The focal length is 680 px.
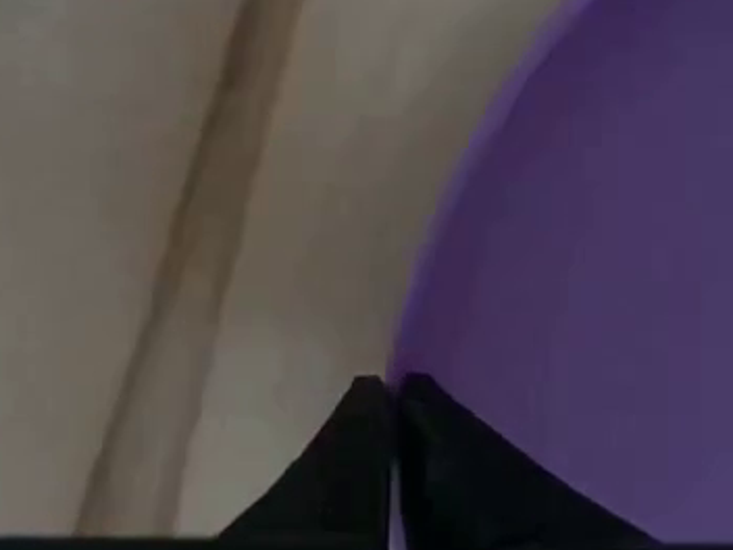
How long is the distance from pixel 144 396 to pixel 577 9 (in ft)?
0.313

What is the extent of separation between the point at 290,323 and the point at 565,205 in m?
0.050

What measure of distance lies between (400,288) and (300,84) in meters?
0.038

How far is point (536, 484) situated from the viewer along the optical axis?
2.76 inches

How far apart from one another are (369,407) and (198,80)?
56mm

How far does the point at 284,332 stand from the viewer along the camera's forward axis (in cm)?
11.7

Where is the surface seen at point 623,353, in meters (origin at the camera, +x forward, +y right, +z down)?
(0.121, 0.046, 0.014)

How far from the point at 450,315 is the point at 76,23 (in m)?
0.073

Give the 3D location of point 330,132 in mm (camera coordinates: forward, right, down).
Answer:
(109, -6, -23)

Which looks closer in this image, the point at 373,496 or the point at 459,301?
the point at 373,496

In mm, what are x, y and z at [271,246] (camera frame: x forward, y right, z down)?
(113, -16, -5)

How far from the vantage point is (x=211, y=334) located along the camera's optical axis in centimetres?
11.6

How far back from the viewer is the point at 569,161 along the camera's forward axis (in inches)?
4.34

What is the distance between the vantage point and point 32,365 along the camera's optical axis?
11.3 centimetres

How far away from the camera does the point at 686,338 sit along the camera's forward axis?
0.403ft

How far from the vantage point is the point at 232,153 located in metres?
0.108

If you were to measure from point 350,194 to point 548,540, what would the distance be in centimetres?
6.7

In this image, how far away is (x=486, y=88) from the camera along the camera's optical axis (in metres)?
0.111

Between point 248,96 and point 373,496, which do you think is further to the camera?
point 248,96

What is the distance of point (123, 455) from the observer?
11.9cm

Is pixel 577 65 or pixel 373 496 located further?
pixel 577 65
